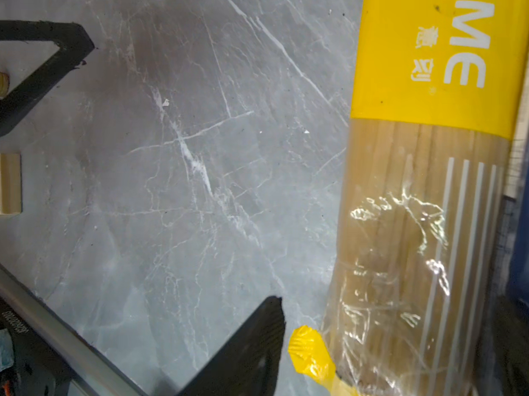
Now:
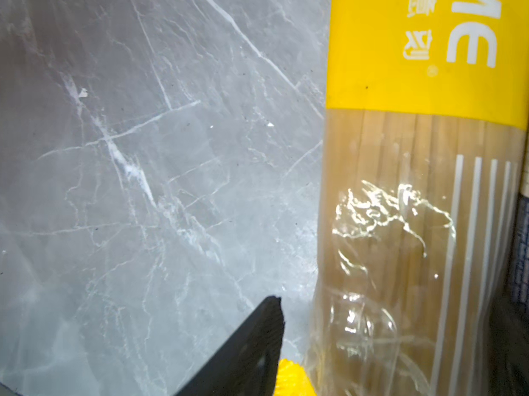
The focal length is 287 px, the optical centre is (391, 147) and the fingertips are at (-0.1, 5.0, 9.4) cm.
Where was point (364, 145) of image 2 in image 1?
[377, 148]
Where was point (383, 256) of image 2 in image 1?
[388, 237]
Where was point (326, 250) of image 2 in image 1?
[344, 231]
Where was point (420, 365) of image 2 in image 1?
[412, 331]
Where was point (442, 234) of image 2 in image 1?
[435, 221]
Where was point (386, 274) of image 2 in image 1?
[389, 252]
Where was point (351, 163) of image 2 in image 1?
[367, 162]
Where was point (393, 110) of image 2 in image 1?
[401, 120]
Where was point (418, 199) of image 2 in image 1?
[417, 192]
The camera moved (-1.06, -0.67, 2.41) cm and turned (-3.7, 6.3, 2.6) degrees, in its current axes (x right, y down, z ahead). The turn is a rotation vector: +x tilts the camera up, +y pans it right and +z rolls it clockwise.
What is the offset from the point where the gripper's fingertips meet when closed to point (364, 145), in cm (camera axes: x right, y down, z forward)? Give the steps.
Same point in image 1: (377, 148)
Lens distortion: small
With the camera's turn undone = (377, 148) rotated by (3.7, -6.3, -2.6) degrees = (345, 131)
Disparity in x = 345 − 364 = -19 px
Pixels from centre = 345 − 391 = -46 px
Depth = (focal length × move right − pixels from centre × move ahead) / disparity = (287 × (-1.06) − (-46) × 2.41) / (-19) = (-304.22 − (-110.86)) / (-19) = -193.36 / (-19) = 10.2 cm
Right of the camera = (x − centre x) × depth / focal length = (364 − 391) × 10.2 / 287 = -1.0 cm
Down from the camera = (y − centre y) × depth / focal length = (145 − 147) × 10.2 / 287 = -0.1 cm
From the fingertips = (right, down, depth) − fingertips = (-1.0, -0.1, 10.2) − (-0.1, 5.0, 9.4) = (-0.9, -5.1, 0.8) cm
Is that point where the fingertips would close? no
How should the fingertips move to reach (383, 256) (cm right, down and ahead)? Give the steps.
Same point in image 1: (388, 237)
Lens distortion: small
With the camera's turn undone = (388, 237) rotated by (3.7, -6.3, -2.6) degrees = (360, 218)
Disparity in y = 218 − 256 = -38 px
Pixels from centre = 218 − 147 = 71 px
Depth = (focal length × move down − pixels from centre × move ahead) / disparity = (287 × (-0.67) − 71 × 2.41) / (-38) = (-192.29 − 171.11) / (-38) = -363.4 / (-38) = 9.6 cm
Right of the camera ≈ -0.3 cm
Down from the camera ≈ 3.4 cm
From the fingertips = (right, down, depth) − fingertips = (-0.3, 3.4, 9.6) − (-0.1, 5.0, 9.4) = (-0.2, -1.6, 0.2) cm
Is that point where the fingertips would close? maybe
